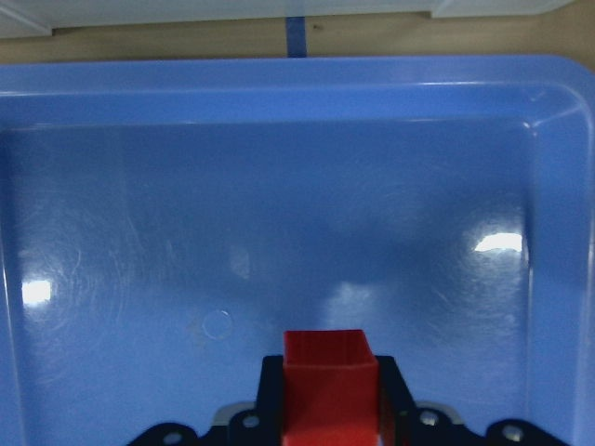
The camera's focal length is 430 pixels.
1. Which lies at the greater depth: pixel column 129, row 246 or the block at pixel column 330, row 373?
pixel column 129, row 246
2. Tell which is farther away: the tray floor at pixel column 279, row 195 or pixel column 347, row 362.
the tray floor at pixel column 279, row 195
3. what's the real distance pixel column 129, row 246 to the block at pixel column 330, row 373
138 millimeters
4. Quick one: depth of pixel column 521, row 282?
236 millimeters
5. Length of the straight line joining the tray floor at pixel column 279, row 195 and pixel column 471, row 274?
113 millimeters
